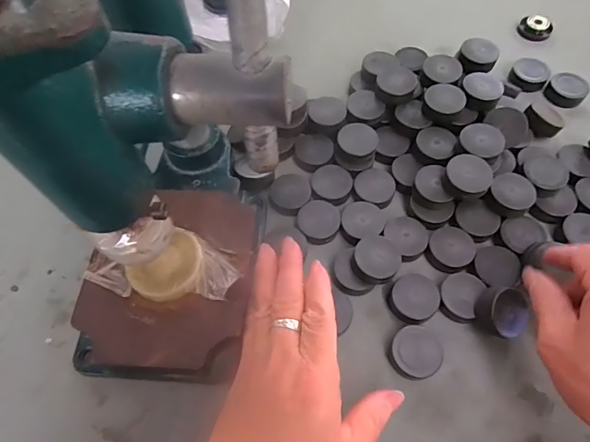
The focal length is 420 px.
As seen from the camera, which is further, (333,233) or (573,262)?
(333,233)

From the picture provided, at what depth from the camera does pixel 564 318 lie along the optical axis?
23.0cm

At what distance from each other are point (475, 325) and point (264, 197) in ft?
0.594

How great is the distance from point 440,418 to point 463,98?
24.4cm

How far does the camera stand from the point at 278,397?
211 mm

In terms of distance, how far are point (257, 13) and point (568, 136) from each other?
1.093ft

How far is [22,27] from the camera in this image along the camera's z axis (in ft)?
0.382

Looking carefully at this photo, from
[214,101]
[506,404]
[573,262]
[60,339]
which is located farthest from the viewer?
[60,339]

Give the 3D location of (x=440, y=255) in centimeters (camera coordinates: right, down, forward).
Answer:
(10.6, 2.5, 30.5)

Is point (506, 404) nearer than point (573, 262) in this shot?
No

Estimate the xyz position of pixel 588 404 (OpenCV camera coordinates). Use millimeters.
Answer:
(141, 88, 200)

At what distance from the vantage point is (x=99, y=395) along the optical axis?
0.899ft

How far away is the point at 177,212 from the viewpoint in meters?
0.306

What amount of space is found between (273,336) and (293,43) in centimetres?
32.1

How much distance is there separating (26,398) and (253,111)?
257mm

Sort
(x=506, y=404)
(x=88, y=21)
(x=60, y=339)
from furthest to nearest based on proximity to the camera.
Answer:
(x=60, y=339) → (x=506, y=404) → (x=88, y=21)

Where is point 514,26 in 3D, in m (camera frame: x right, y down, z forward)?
(0.231, -0.205, 0.443)

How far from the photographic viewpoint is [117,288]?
0.278 m

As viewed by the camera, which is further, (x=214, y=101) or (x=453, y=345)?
(x=453, y=345)

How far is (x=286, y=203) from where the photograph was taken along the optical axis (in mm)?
334

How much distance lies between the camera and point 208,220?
30.7 centimetres

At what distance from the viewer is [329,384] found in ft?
0.708

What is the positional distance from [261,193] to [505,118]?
203 millimetres
